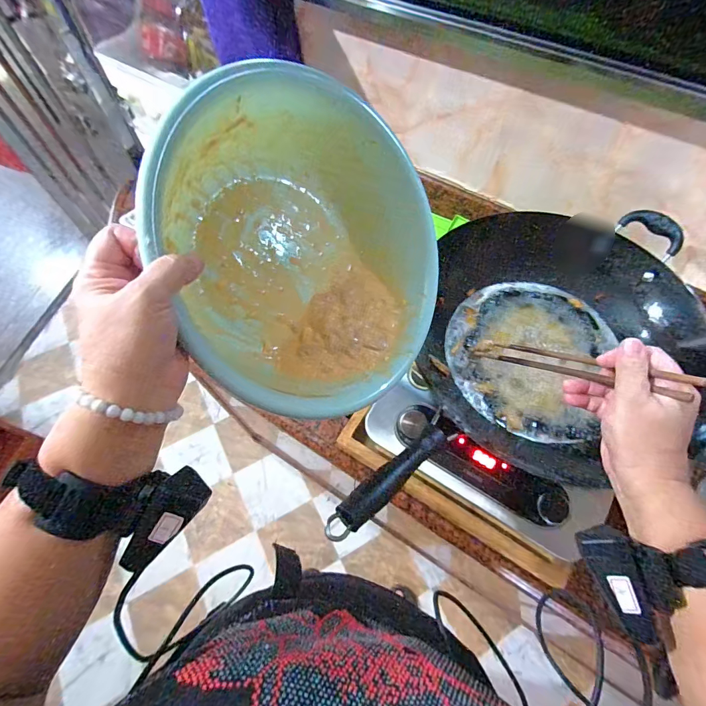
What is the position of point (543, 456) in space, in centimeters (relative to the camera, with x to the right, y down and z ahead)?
(26.0, 14.2, 51.4)

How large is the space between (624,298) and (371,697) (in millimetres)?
651

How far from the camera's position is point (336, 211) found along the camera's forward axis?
0.457 meters

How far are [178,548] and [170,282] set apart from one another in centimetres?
133.4

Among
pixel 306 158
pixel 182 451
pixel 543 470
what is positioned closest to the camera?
pixel 306 158

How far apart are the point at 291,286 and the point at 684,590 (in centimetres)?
41.8

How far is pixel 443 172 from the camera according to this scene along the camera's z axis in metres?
0.816

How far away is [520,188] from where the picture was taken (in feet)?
2.457

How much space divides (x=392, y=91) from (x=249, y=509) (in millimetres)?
1334

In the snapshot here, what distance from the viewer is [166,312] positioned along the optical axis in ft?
0.792

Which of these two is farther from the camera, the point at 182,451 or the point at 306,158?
the point at 182,451

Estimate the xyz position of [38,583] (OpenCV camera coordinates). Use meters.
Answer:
(-0.185, 0.136, 0.222)

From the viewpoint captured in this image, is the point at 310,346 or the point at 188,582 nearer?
the point at 310,346

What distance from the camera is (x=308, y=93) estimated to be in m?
0.345

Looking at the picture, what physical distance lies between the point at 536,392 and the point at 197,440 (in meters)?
1.291

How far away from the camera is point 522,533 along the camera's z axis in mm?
533

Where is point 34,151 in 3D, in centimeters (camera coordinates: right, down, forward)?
(-115.7, -73.3, 136.9)

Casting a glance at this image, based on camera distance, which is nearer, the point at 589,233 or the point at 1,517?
the point at 1,517

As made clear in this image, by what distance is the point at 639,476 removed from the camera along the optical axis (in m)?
0.290

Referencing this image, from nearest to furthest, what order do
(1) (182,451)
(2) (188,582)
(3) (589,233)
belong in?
(3) (589,233)
(2) (188,582)
(1) (182,451)

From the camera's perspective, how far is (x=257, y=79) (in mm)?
313

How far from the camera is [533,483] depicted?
0.507 metres

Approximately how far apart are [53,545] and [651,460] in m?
0.413
